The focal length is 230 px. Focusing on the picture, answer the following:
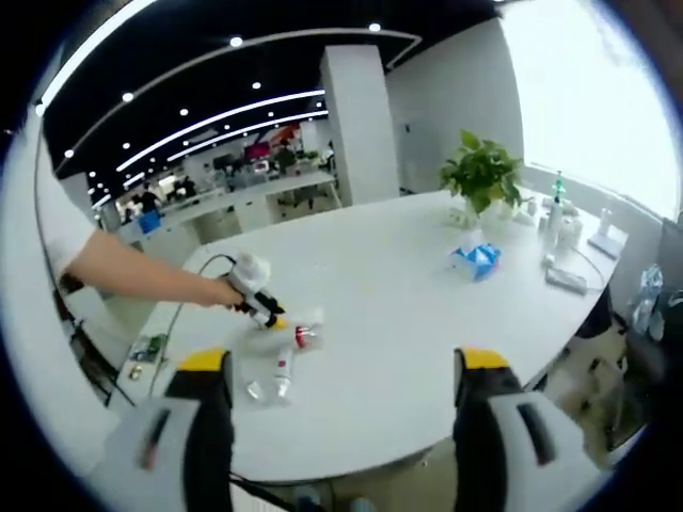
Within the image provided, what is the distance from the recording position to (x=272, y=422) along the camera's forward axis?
0.924 ft

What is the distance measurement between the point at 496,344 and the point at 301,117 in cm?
584.7

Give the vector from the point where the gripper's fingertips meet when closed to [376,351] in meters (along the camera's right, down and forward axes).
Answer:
(0.052, 0.133, 0.270)

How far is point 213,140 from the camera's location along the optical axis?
4.439 metres

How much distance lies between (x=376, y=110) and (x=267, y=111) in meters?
3.605

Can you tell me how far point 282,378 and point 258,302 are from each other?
0.166 metres

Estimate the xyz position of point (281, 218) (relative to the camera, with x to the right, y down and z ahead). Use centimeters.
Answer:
(-91.9, -52.6, 320.1)

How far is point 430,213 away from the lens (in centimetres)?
98.6

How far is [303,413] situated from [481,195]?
2.644 ft

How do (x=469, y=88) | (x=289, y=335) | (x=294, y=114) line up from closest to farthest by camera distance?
(x=289, y=335)
(x=469, y=88)
(x=294, y=114)

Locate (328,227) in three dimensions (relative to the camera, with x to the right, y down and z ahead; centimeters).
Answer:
(-6.9, -11.9, 102.4)

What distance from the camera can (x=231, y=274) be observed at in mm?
393

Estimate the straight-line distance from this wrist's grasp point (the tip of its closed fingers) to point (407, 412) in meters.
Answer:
0.257

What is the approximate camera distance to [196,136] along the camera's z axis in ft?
13.653

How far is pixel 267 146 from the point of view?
4367 mm

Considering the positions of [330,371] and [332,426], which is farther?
[330,371]

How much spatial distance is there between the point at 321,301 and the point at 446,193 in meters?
1.115

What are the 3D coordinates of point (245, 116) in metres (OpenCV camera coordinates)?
(-2.406, -3.390, 4.396)

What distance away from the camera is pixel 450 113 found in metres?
2.106

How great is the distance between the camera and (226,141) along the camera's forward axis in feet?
15.010

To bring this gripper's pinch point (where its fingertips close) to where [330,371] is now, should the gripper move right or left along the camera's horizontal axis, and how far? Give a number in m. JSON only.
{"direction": "left", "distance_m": 0.035}

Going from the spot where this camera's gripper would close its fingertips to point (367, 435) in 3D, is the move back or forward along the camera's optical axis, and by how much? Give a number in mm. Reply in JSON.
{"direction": "forward", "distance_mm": 122}

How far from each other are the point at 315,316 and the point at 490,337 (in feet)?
1.300

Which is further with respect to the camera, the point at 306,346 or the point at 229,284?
the point at 306,346

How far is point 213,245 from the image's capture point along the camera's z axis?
3.643 feet

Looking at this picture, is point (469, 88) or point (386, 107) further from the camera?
point (386, 107)

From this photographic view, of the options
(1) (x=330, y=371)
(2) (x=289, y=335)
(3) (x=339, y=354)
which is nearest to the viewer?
(1) (x=330, y=371)
